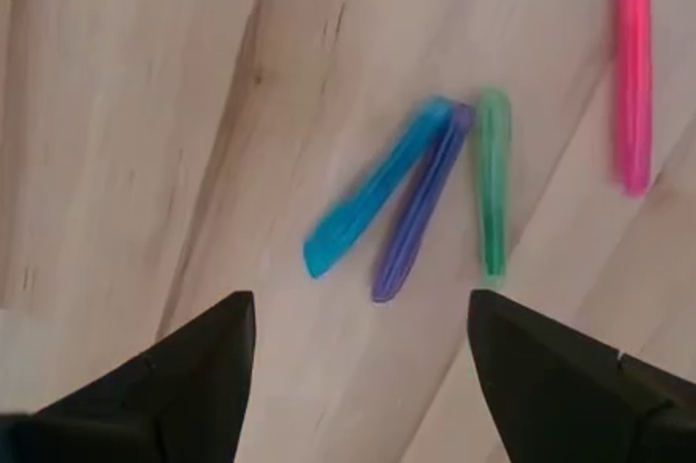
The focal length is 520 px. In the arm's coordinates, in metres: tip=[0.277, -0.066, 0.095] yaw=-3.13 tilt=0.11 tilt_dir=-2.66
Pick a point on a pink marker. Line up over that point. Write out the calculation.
Pink marker: pixel (634, 146)
Spot straight below the gripper: (318, 199)
Error right in the picture ≈ 0.128 m
Error up in the picture ≈ 0.022 m
Picture right, in the arm's axes = (cos(yaw), sin(yaw)) = (cos(-3.13), sin(-3.13)) = (-1.000, -0.012)
Picture up, in the arm's axes = (-sin(yaw), cos(yaw)) = (0.012, -1.000)
Move = error right × picture right + error up × picture up = 0.128 × (-1.000, -0.012) + 0.022 × (0.012, -1.000) = (-0.128, -0.024) m
Goal = tip + move = (0.277, -0.066) + (-0.128, -0.024) = (0.149, -0.090) m
Distance to move = √((-0.128)² + (-0.024)²) = 0.130 m
Lined up already (within 0.02 m)? 0.130 ≥ 0.02, so no
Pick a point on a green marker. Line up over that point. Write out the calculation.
Green marker: pixel (493, 107)
Spot straight below the gripper: (318, 199)
Error right in the picture ≈ 0.068 m
Error up in the picture ≈ 0.037 m
Picture right, in the arm's axes = (cos(yaw), sin(yaw)) = (cos(-3.13), sin(-3.13)) = (-1.000, -0.012)
Picture up, in the arm's axes = (-sin(yaw), cos(yaw)) = (0.012, -1.000)
Move = error right × picture right + error up × picture up = 0.068 × (-1.000, -0.012) + 0.037 × (0.012, -1.000) = (-0.068, -0.038) m
Goal = tip + move = (0.277, -0.066) + (-0.068, -0.038) = (0.209, -0.104) m
Distance to move = √((-0.068)² + (-0.038)²) = 0.078 m
Lined up already (within 0.02 m)? 0.078 ≥ 0.02, so no
